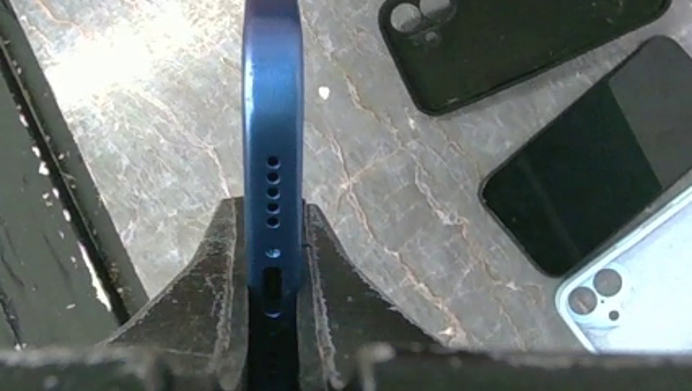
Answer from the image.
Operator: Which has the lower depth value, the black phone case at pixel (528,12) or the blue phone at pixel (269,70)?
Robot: blue phone
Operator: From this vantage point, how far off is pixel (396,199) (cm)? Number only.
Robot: 42.3
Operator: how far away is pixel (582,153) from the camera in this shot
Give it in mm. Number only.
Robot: 418
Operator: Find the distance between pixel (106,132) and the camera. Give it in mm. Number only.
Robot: 419
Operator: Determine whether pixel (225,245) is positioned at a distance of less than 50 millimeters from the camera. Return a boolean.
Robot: False
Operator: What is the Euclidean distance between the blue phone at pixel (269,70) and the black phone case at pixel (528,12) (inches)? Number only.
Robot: 14.4
